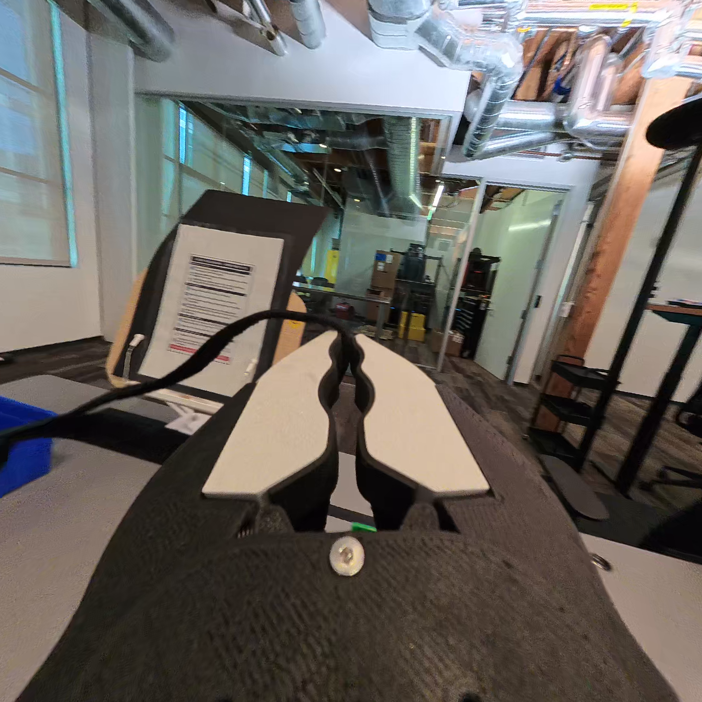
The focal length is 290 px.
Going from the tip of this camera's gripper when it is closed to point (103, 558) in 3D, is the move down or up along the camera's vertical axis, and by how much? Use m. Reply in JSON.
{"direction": "down", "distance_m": 0.045}

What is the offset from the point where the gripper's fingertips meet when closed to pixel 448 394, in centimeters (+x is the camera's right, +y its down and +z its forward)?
(3.2, 2.0, -5.3)

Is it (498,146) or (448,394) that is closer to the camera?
(448,394)

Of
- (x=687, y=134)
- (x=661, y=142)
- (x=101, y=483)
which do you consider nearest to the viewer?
(x=101, y=483)

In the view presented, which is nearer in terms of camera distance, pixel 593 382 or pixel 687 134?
pixel 687 134

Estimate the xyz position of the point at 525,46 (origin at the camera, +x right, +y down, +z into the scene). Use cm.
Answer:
(156.0, -271.9, 263.1)

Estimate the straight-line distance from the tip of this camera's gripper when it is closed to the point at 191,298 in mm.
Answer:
484

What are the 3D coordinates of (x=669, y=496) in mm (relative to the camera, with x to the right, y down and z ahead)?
(2099, 957, 1940)

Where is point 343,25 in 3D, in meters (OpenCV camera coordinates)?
(-0.058, -2.523, 2.280)

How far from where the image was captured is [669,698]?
0.039 m

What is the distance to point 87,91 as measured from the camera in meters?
2.625

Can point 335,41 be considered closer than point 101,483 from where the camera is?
No

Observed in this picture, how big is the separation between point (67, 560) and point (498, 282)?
5.146 meters

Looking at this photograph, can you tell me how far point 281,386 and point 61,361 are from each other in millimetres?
3435

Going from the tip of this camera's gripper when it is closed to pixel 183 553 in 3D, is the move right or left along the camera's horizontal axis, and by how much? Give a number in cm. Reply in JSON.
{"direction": "left", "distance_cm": 2.9}

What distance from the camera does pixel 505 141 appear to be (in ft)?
9.538

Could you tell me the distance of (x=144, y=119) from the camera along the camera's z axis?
2871 millimetres

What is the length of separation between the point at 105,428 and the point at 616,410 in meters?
4.809

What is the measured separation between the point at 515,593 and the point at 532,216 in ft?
16.266

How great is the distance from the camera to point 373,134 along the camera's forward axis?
12.678 ft

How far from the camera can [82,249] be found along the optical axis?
9.323 feet

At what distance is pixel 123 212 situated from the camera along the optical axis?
9.349 ft

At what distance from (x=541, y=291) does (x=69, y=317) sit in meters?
5.124

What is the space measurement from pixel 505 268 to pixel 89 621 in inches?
203.18

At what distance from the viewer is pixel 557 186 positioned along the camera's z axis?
10.933ft

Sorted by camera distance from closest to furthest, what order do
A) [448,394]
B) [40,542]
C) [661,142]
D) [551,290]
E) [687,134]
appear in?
[448,394]
[40,542]
[687,134]
[661,142]
[551,290]

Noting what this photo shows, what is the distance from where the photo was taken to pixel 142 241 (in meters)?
3.134
